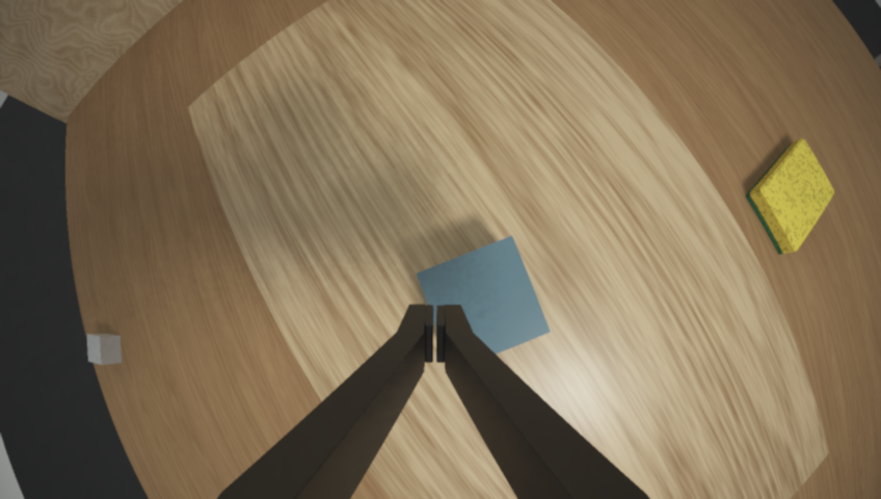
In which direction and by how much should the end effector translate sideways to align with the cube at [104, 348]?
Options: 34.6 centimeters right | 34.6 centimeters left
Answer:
34.6 centimeters left
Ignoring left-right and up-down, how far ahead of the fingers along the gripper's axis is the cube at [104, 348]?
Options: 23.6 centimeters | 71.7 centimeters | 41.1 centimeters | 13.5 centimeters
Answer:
13.5 centimeters
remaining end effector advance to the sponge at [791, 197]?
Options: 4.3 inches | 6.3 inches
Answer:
4.3 inches
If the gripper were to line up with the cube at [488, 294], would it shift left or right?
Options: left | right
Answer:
right
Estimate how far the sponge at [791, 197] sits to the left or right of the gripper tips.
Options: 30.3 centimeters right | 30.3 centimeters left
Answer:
30.3 centimeters right
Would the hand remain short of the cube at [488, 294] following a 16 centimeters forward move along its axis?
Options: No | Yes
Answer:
No
